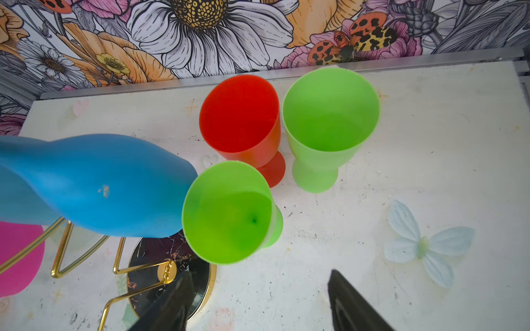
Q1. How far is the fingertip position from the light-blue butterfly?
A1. 0.315m.

